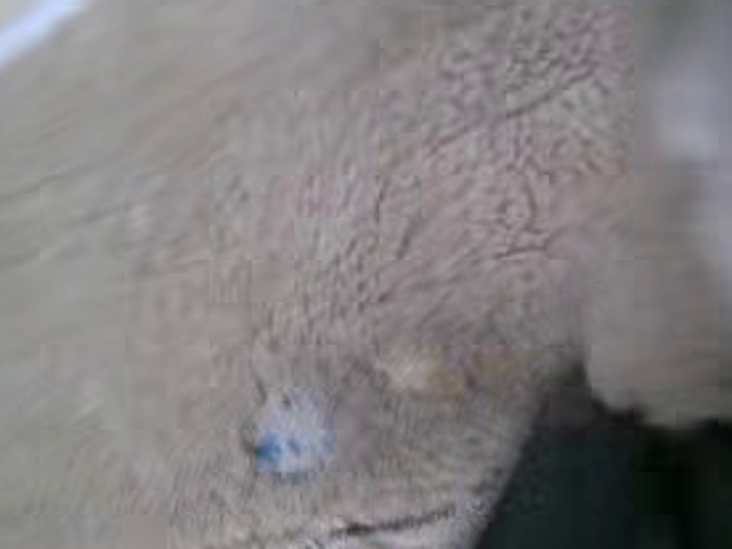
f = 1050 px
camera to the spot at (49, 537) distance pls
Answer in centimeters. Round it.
About 13 cm.
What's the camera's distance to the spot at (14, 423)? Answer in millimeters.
Roughly 136 mm.
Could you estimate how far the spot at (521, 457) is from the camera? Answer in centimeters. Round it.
7 cm.
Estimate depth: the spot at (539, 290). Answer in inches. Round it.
Around 3 in.
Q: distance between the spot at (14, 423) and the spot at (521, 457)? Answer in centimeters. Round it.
Somewhere around 9 cm.
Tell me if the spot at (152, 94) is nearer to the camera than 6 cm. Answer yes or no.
No.
